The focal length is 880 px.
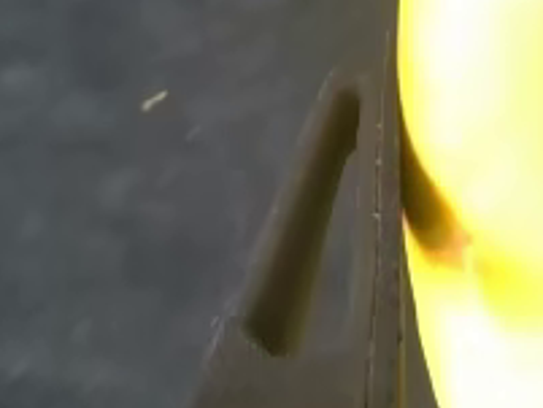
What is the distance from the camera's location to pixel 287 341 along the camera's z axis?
85mm

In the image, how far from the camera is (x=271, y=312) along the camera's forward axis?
0.286ft

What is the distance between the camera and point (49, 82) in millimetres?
153

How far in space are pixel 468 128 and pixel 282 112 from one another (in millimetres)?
47

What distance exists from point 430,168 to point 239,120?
47mm

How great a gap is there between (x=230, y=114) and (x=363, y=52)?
0.025 meters

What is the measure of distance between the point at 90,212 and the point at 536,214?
0.285ft

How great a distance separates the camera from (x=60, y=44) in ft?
0.487

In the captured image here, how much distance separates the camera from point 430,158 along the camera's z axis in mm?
108

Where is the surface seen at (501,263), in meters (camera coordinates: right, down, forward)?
(0.030, 0.008, 0.113)

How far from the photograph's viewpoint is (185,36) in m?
0.142

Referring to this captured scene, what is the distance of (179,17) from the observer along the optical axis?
0.141 metres

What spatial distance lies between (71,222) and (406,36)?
84 mm

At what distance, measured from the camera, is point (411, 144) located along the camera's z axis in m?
0.109

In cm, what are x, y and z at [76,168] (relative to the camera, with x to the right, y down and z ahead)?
(-3.2, -0.6, 16.2)

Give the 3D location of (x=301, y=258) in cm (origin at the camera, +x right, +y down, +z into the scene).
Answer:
(0.3, 0.5, 9.2)

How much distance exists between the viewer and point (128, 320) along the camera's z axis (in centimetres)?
17.9

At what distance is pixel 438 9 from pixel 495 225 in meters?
0.029
